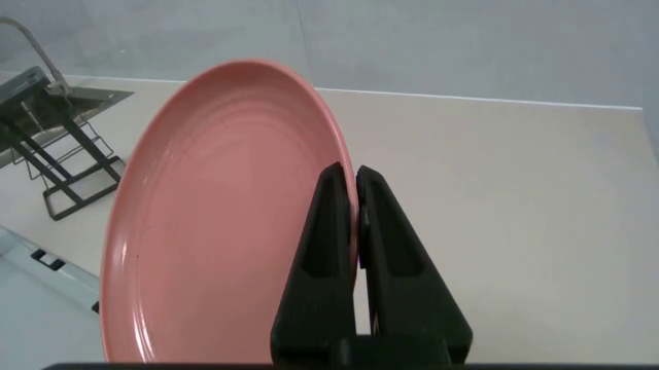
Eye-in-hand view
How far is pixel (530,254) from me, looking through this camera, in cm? 36.6 cm
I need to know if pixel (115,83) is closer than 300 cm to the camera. Yes
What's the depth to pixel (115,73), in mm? 1212 mm
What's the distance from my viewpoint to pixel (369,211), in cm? 9.7 cm
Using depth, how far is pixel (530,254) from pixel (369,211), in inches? 13.8 in
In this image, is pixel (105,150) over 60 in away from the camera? No
